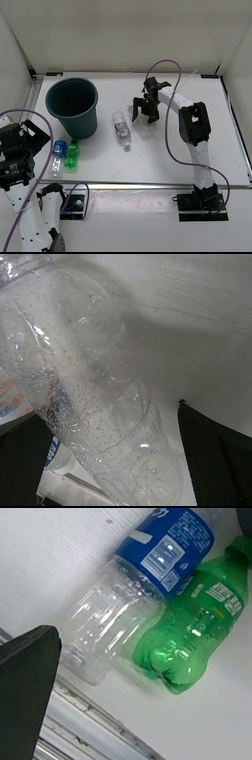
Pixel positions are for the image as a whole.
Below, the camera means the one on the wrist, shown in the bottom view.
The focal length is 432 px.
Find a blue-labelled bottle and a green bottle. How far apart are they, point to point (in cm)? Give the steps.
Blue-labelled bottle: at (150, 579), depth ≈ 34.9 cm
Green bottle: at (197, 621), depth ≈ 36.5 cm
Difference in the image plane ≈ 5.2 cm
Depth difference = 36.5 - 34.9 = 1.6 cm
Straight-line distance = √(difference in the image plane² + depth difference²) = √(5.2² + 1.6²) = 5.4 cm
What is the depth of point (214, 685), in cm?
43.1
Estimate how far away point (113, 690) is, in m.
0.399
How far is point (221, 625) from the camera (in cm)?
37.2
